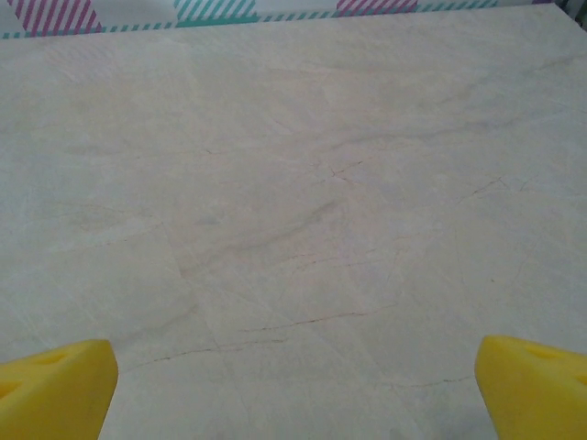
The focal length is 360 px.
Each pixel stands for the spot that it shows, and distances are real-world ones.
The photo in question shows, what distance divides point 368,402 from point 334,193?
0.377 ft

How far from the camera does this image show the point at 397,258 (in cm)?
18.7

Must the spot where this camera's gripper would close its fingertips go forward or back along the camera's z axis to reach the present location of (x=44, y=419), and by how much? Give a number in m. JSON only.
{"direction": "back", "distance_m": 0.023}

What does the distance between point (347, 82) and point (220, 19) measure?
19.6cm

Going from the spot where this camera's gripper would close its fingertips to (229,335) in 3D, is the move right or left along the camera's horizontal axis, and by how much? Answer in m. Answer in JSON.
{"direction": "left", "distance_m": 0.029}

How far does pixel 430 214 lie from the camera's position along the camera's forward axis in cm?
20.4

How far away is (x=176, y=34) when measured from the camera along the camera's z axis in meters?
0.357

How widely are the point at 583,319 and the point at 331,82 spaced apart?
8.86 inches

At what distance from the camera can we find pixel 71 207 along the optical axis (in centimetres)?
22.1

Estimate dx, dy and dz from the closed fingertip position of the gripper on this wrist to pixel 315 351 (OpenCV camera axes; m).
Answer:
(0.010, 0.023, 0.068)

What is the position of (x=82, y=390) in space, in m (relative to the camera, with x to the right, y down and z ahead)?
(-0.047, 0.039, 0.081)

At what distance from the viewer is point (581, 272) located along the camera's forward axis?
0.580 ft

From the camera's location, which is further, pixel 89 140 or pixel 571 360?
pixel 89 140

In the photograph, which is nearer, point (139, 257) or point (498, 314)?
point (498, 314)

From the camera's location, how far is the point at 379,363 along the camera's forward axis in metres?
0.156

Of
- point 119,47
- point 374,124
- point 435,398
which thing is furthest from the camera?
point 119,47

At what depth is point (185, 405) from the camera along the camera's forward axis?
0.150 meters

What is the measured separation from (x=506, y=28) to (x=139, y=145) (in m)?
0.340

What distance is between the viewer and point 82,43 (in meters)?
0.357

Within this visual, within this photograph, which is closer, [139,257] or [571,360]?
[571,360]

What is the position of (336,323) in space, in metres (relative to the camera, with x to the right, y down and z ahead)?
(0.022, 0.047, 0.168)

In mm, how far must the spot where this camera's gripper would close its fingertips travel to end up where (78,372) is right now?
50

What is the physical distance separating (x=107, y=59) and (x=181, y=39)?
71 mm

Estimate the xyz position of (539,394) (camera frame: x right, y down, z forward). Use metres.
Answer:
(0.050, 0.035, 0.072)

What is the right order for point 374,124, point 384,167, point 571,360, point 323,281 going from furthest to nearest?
point 374,124, point 384,167, point 323,281, point 571,360

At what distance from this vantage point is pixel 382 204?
21.0cm

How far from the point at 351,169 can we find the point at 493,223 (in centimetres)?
8.7
